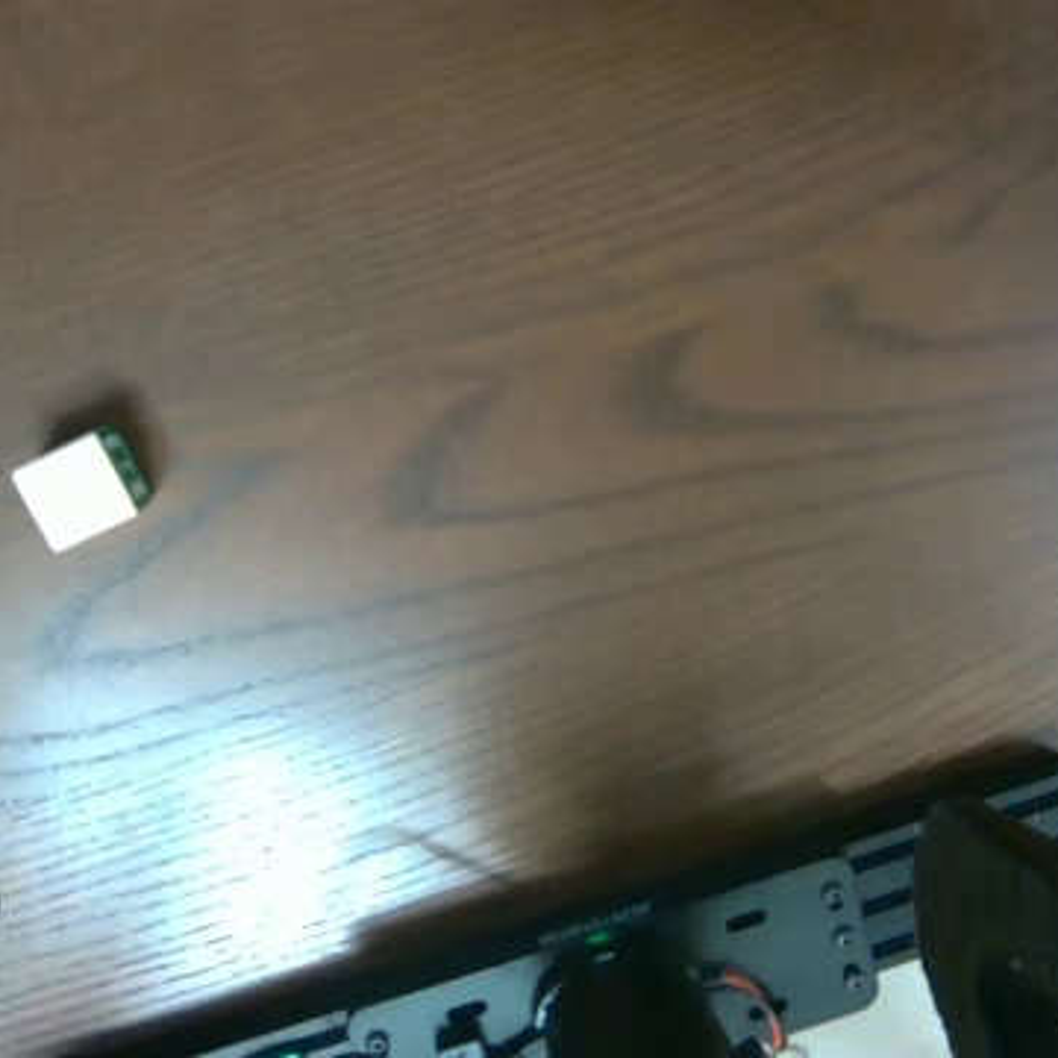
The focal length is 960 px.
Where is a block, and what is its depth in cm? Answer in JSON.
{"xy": [80, 486], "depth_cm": 30.7}
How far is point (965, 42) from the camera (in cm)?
33.5
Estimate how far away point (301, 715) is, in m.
0.36
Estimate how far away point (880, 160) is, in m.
0.34
